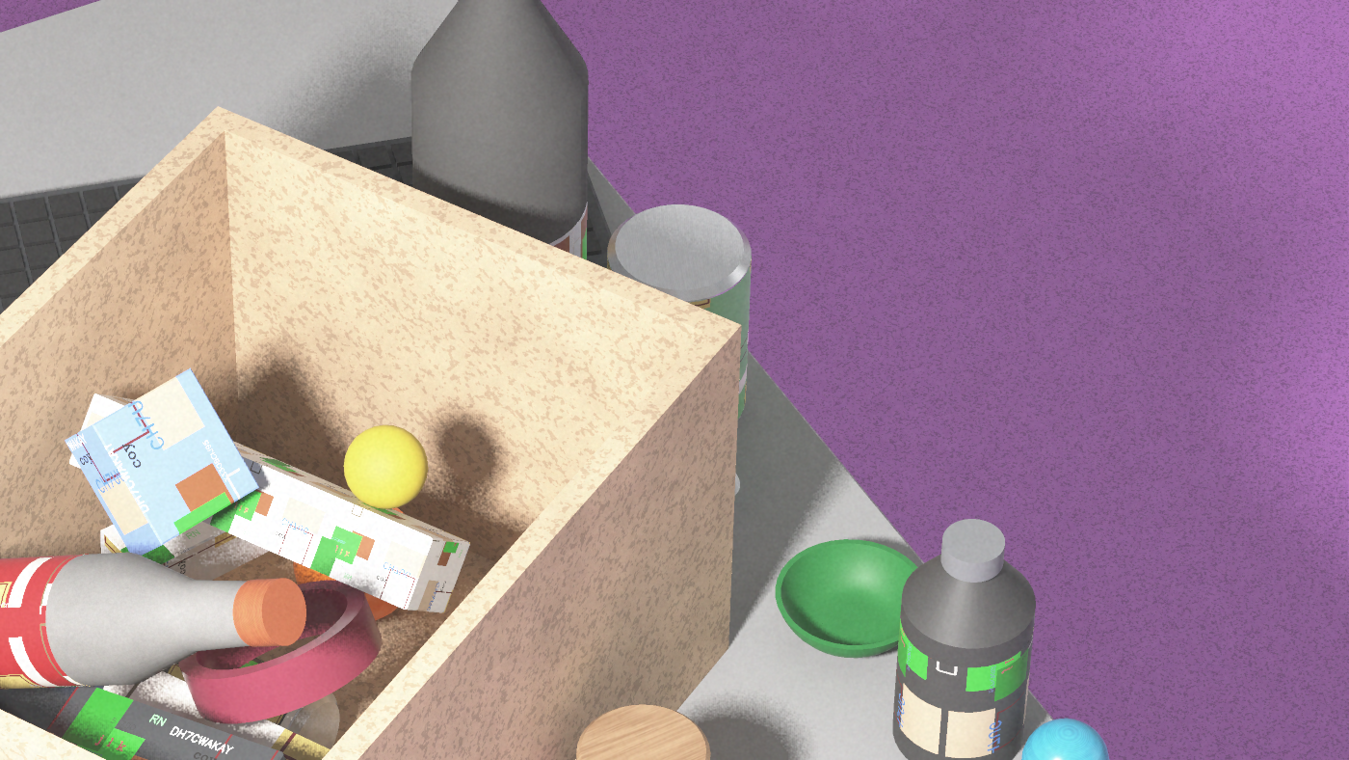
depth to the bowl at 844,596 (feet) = 8.7
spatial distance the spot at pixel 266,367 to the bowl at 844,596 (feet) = 1.0
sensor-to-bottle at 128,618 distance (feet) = 7.7
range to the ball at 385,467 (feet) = 8.1
